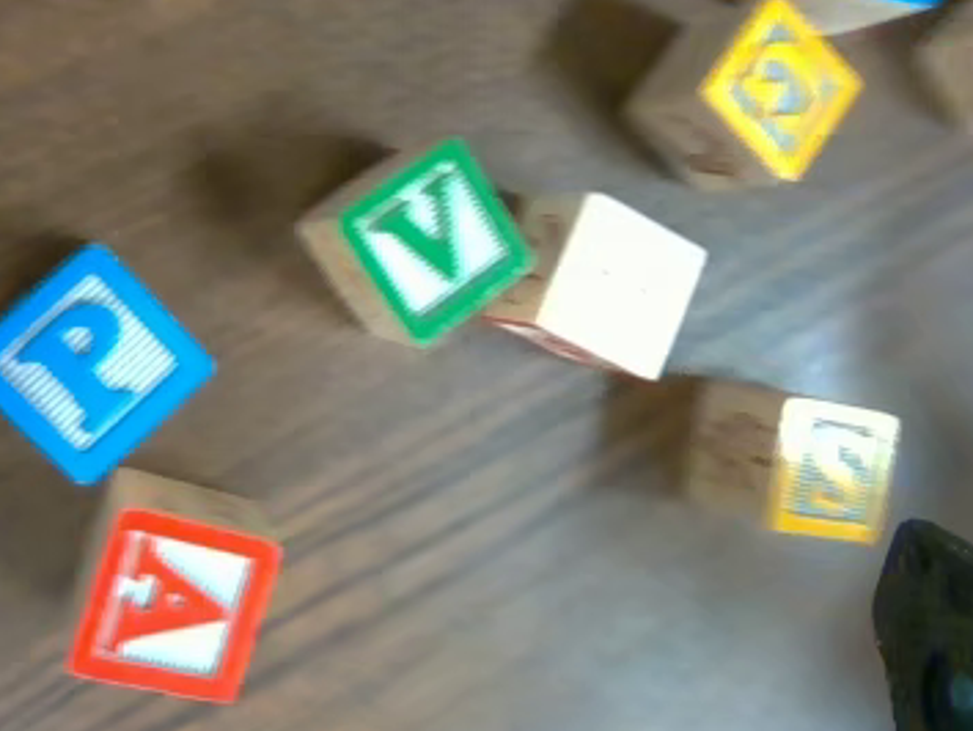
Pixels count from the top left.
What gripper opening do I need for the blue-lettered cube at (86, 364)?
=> 0.030 m
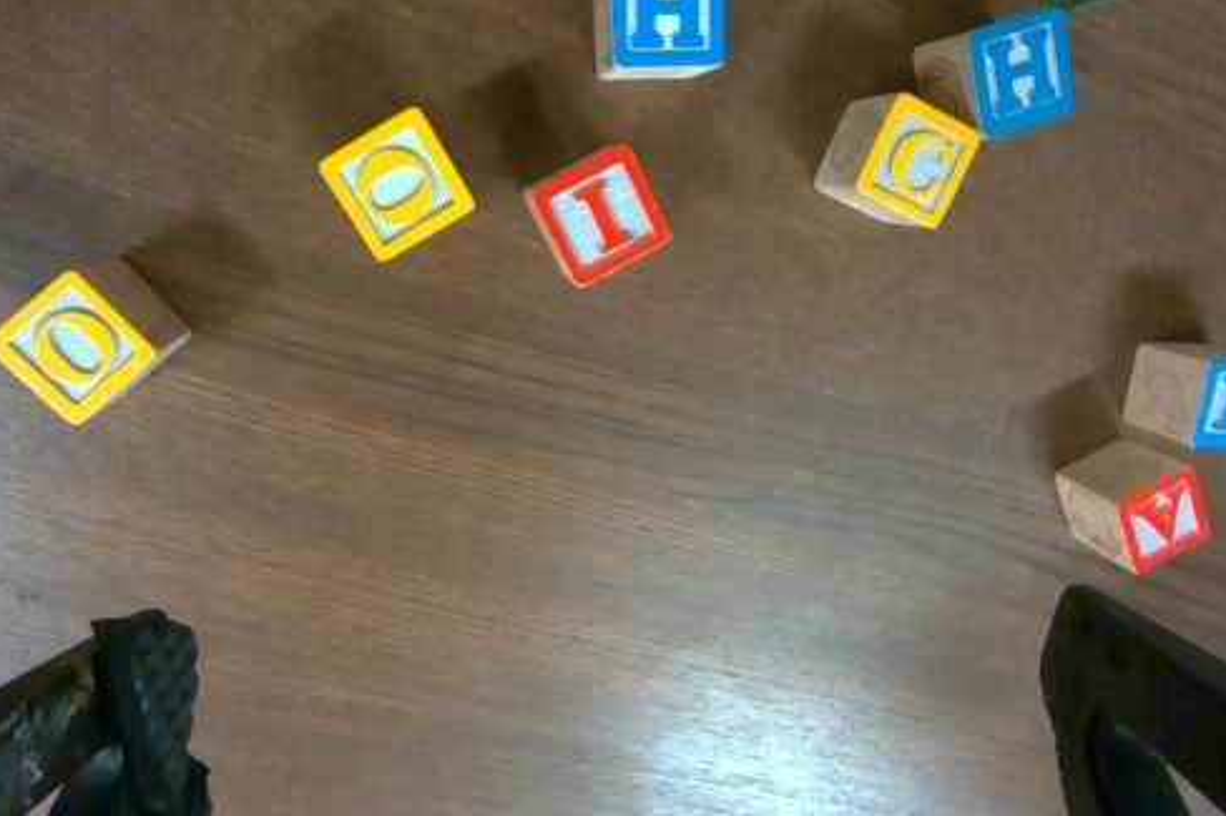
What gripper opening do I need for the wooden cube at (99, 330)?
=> 0.038 m
